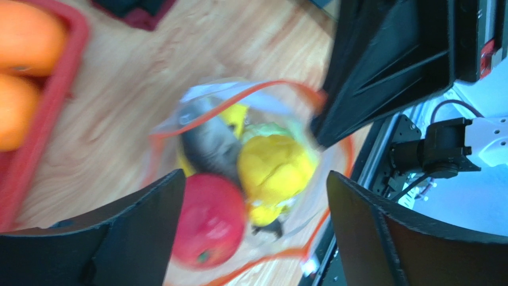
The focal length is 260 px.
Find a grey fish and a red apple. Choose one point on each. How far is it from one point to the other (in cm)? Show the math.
Grey fish: pixel (210, 143), depth ≈ 22.4 cm
Red apple: pixel (210, 229), depth ≈ 19.5 cm
Offset across the image ≈ 6.6 cm
Depth offset = 22.4 - 19.5 = 2.9 cm
Straight-line distance = √(offset across the image² + depth offset²) = √(6.6² + 2.9²) = 7.2 cm
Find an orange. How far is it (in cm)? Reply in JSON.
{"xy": [32, 29], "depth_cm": 23.2}
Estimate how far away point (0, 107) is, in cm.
22.7
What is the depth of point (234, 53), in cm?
41.7
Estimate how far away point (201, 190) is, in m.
0.206
